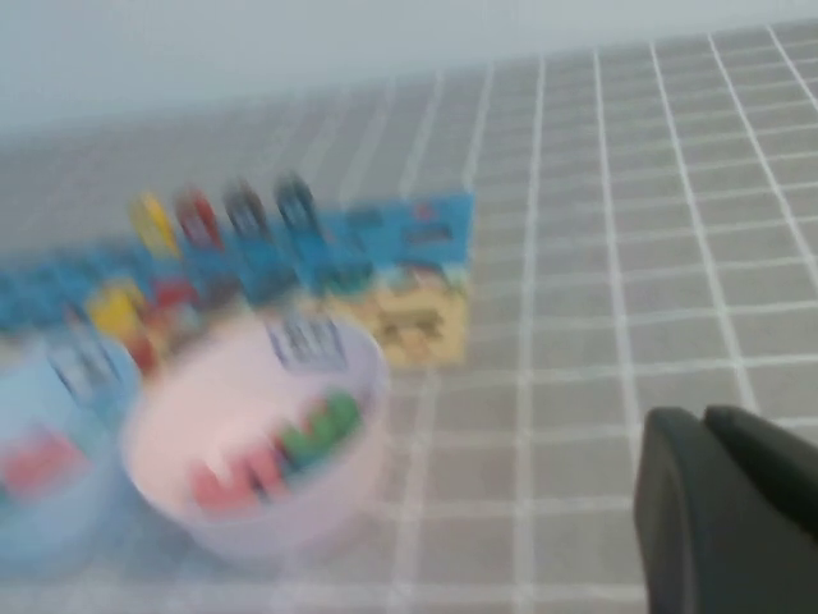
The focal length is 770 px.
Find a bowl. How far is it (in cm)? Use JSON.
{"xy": [251, 395], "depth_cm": 39.7}
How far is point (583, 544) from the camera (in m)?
0.29
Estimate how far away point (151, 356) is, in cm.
43.9
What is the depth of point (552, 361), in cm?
37.3
